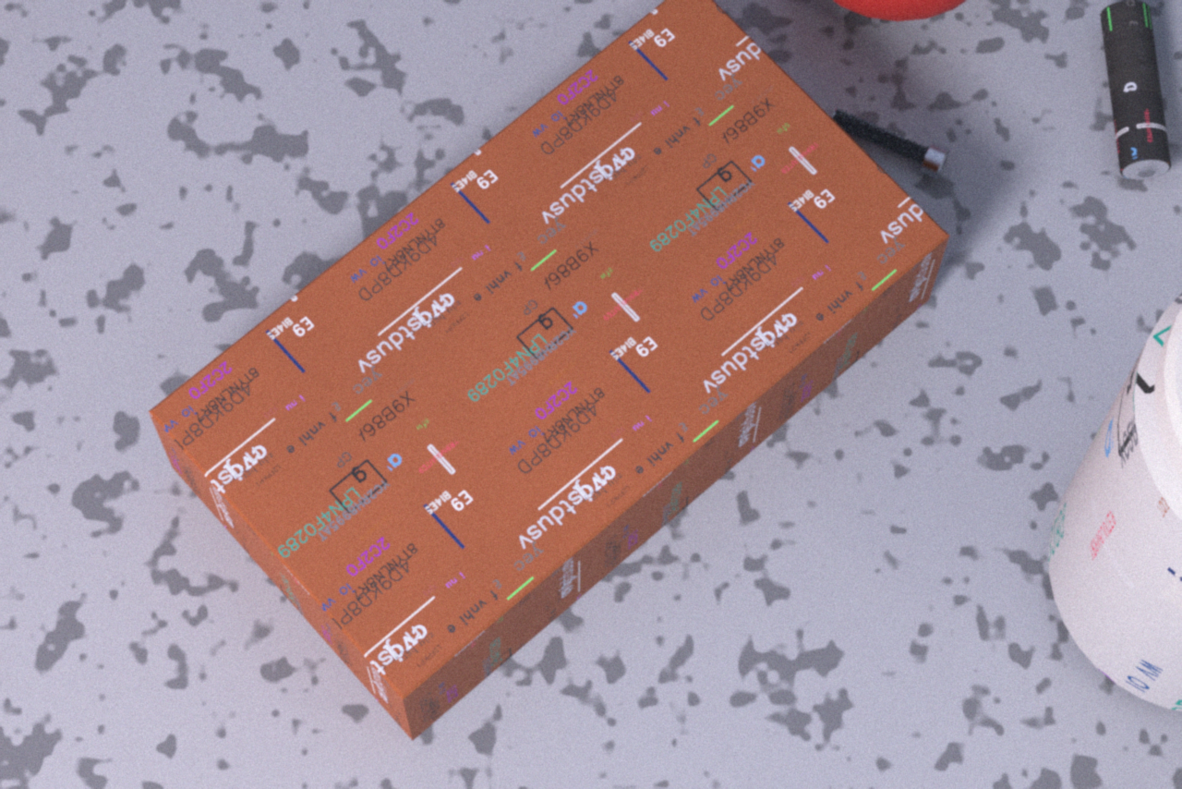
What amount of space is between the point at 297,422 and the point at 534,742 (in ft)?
0.346

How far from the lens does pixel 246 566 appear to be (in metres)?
0.754

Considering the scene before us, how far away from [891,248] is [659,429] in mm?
79

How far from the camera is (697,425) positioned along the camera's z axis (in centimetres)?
71.9

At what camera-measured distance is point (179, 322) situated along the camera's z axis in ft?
2.553

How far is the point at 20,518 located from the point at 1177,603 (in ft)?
1.011

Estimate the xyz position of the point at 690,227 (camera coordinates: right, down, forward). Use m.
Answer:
(0.026, -0.044, 0.737)

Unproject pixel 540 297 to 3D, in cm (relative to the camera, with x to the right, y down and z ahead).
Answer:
(-1.3, -2.5, 73.0)

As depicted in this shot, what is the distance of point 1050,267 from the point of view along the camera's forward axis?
0.785 meters

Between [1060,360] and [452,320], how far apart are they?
0.173 metres

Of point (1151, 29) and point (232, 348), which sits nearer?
point (232, 348)

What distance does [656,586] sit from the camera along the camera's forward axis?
75.3 centimetres

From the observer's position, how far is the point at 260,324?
727 millimetres

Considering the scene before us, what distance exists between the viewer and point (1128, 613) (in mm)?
693

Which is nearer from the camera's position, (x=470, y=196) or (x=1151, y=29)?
(x=470, y=196)

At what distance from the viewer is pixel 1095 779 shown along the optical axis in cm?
73.6
